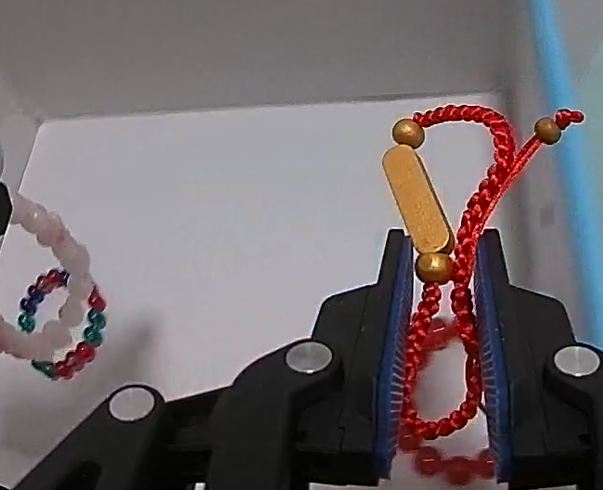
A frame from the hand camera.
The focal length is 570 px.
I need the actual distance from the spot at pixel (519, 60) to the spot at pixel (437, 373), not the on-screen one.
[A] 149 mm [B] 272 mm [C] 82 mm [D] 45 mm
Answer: [A]
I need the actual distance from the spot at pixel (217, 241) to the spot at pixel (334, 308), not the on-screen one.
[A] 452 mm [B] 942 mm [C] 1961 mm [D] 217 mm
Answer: [D]
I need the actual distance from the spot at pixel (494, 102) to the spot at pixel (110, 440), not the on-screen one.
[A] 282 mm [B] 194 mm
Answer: [A]
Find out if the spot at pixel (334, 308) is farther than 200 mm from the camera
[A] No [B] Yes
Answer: [A]
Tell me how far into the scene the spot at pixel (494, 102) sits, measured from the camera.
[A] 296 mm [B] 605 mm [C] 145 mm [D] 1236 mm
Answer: [A]
